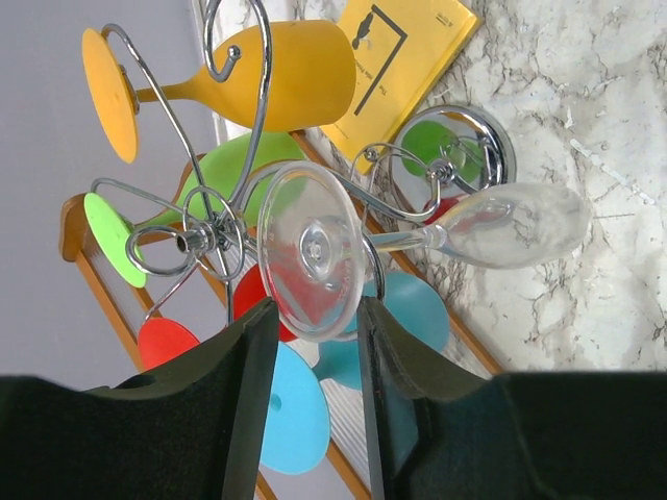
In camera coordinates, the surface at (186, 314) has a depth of 71.9 centimetres.
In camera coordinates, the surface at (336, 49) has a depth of 29.9 centimetres.
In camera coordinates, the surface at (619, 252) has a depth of 38.5 centimetres.
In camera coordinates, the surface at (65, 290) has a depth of 57.2 centimetres.
